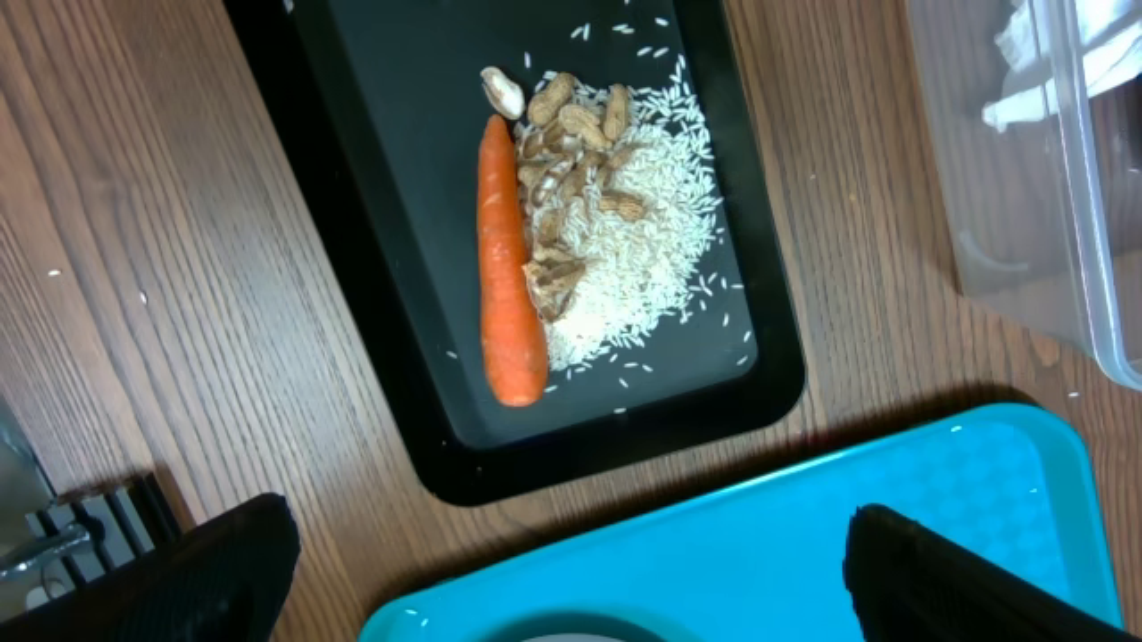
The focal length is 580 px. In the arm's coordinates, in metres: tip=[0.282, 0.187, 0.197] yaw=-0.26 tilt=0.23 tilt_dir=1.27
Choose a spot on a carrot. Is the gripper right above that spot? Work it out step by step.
Carrot: pixel (513, 339)
Spot straight below the gripper: (568, 309)
Gap right in the image ≈ -0.025 m
Gap up in the image ≈ -0.014 m
Image right, in the arm's axes = (cos(yaw), sin(yaw)) = (cos(-0.26), sin(-0.26)) = (0.966, -0.257)
Image up, in the arm's axes = (-sin(yaw), cos(yaw)) = (0.257, 0.966)
Move = gap right × image right + gap up × image up = -0.025 × (0.966, -0.257) + (-0.014) × (0.257, 0.966) = (-0.028, -0.007) m
Target = tip + move = (0.282, 0.187) + (-0.028, -0.007) = (0.254, 0.180) m
Length of the move = √((-0.028)² + (-0.007)²) = 0.029 m
Lined up (within 0.02 m)? 0.029 ≥ 0.02, so no
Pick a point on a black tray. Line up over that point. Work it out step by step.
Black tray: pixel (389, 198)
Spot straight below the gripper: (568, 309)
Gap right in the image ≈ -0.087 m
Gap up in the image ≈ 0.049 m
Image right, in the arm's axes = (cos(yaw), sin(yaw)) = (cos(-0.26), sin(-0.26)) = (0.966, -0.257)
Image up, in the arm's axes = (-sin(yaw), cos(yaw)) = (0.257, 0.966)
Move = gap right × image right + gap up × image up = -0.087 × (0.966, -0.257) + 0.049 × (0.257, 0.966) = (-0.071, 0.070) m
Target = tip + move = (0.282, 0.187) + (-0.071, 0.070) = (0.211, 0.257) m
Length of the move = √((-0.071)² + 0.070²) = 0.100 m
Lined up before moving (within 0.02 m)? 0.100 ≥ 0.02, so no
